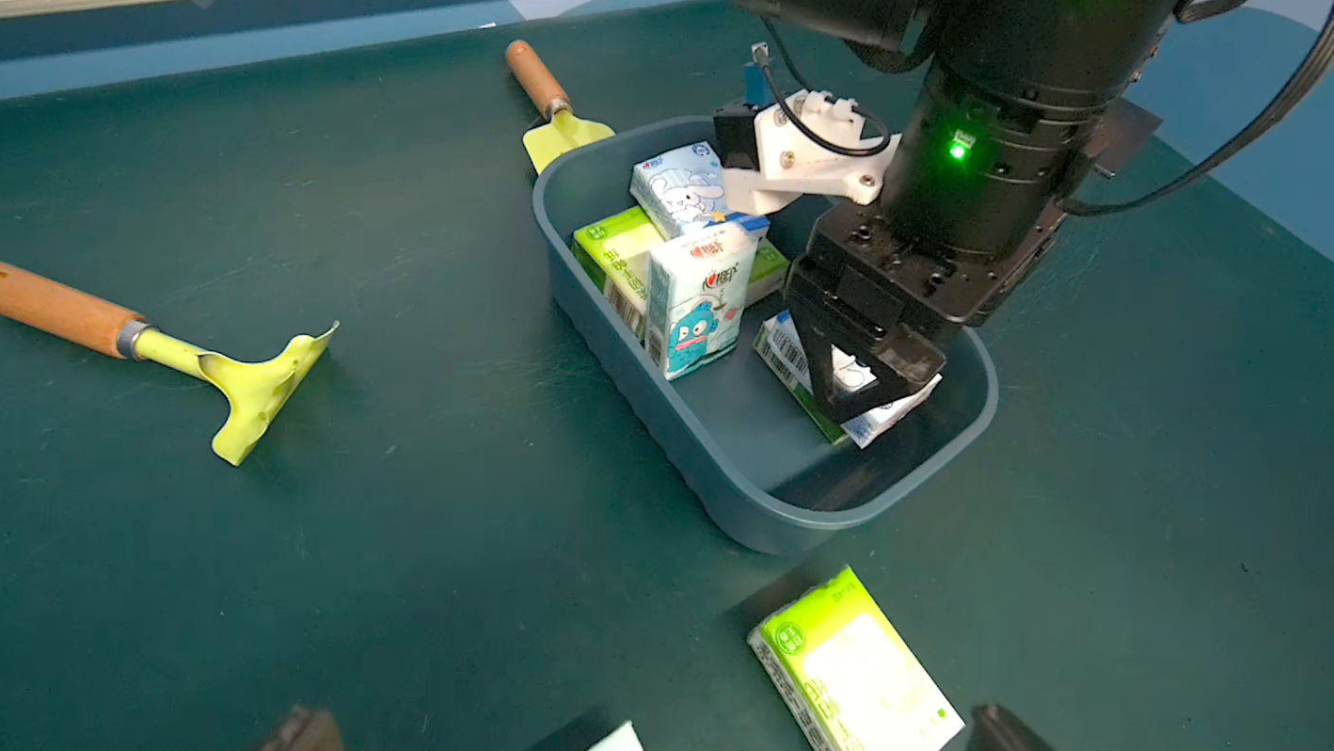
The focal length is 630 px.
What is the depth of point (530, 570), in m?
0.280
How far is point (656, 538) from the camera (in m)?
0.297
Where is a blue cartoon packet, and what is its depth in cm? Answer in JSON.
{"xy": [699, 270], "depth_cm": 30.0}
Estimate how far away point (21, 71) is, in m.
0.390
